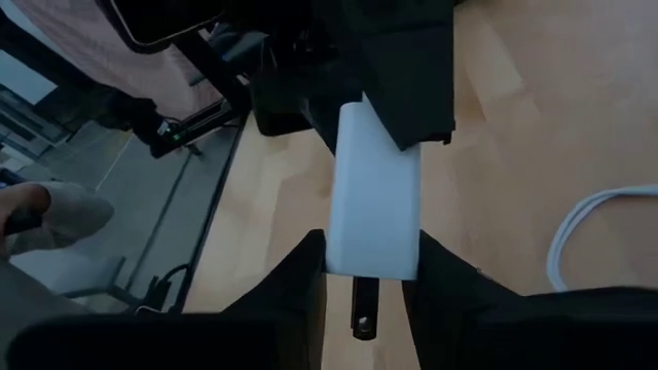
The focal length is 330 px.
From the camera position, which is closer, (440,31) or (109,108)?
(440,31)

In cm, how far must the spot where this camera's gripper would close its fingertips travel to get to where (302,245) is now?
2.6

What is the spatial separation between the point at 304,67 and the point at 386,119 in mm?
78

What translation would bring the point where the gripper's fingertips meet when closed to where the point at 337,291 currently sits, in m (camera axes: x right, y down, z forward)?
(-0.006, 0.073, 0.179)

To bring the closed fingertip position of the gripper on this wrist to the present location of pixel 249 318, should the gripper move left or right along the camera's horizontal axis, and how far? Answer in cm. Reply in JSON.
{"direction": "left", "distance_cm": 1.9}

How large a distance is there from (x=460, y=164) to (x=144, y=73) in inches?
86.23

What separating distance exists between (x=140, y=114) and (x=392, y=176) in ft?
2.319

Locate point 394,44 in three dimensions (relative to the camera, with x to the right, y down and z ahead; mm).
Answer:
(16, -36, 85)

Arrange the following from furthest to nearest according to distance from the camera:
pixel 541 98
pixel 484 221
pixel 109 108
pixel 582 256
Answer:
pixel 109 108, pixel 541 98, pixel 484 221, pixel 582 256

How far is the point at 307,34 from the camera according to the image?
153 mm

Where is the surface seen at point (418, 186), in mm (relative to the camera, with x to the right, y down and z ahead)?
(22, 0, 86)

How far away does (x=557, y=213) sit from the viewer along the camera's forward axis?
0.767 ft

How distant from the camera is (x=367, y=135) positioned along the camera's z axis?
8.7 cm

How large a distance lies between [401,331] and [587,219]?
0.148 m

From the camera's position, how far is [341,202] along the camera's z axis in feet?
0.275

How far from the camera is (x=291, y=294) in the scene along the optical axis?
0.063 meters

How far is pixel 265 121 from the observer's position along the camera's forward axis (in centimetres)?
19.5

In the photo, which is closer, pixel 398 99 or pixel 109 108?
pixel 398 99

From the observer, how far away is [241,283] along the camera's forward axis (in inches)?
13.99

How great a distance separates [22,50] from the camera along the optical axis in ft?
1.742

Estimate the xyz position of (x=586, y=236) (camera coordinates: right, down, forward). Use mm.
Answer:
(166, 34, 215)

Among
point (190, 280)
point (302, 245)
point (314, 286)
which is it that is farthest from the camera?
point (190, 280)

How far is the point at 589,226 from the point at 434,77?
0.203m

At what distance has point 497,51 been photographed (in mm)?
373

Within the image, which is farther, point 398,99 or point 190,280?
point 190,280

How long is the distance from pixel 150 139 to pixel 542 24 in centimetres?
69.1

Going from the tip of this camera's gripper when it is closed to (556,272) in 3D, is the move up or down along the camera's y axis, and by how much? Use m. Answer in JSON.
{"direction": "down", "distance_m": 0.037}
